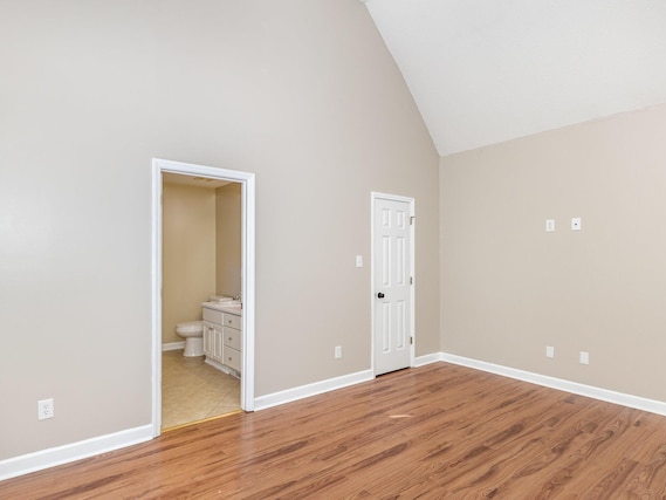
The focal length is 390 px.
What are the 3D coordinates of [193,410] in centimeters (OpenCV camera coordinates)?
(-125, 143, 342)

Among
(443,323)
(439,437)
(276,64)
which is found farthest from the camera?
(443,323)

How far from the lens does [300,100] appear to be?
384cm

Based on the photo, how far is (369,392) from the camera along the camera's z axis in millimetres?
4001

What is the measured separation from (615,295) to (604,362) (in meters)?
0.67

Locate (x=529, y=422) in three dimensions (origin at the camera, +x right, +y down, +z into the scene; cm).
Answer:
(166, 145, 335)

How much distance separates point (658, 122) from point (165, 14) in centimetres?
435

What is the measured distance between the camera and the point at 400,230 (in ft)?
16.0

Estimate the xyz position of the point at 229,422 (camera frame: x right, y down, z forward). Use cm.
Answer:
(-86, 144, 321)

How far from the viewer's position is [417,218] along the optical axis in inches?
200

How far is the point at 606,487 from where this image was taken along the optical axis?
7.98 ft

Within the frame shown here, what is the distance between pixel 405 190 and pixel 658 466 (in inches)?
132

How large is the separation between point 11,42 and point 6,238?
48.6 inches

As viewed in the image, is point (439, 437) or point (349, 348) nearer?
point (439, 437)

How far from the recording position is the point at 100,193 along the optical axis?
2.68 metres

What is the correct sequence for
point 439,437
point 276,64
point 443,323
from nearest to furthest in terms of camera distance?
point 439,437 < point 276,64 < point 443,323

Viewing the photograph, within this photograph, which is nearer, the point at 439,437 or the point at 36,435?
the point at 36,435

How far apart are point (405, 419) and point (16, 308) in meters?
3.00

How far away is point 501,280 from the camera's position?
4.77 m

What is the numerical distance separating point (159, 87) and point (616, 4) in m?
3.73

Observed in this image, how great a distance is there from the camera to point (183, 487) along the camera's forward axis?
7.51 feet

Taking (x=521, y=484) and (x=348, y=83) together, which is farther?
(x=348, y=83)

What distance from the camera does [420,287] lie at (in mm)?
5122
